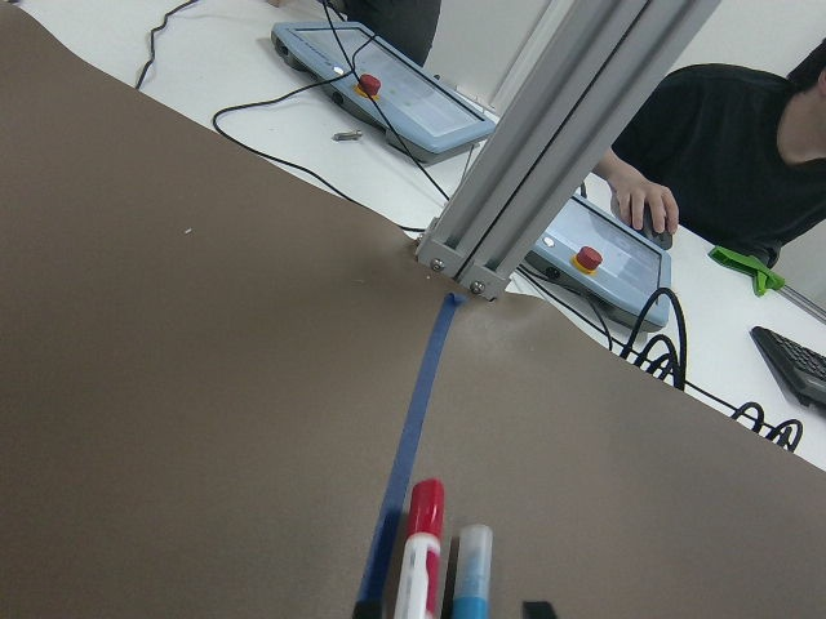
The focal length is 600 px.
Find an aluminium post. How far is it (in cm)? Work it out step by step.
Location: (542, 169)
Opposite edges: (517, 92), (602, 155)
Apparent span = √((602 - 517)² + (155 - 92)²) = 106 px
Real span ≈ 6.3 cm
Depth = focal length · real span / apparent span = 600 · 6.3 / 106 = 35.7 cm
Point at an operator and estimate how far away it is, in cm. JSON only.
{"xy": [729, 129], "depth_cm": 114.2}
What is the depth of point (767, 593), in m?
0.363
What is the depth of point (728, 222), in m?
1.226
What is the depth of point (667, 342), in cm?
54.4
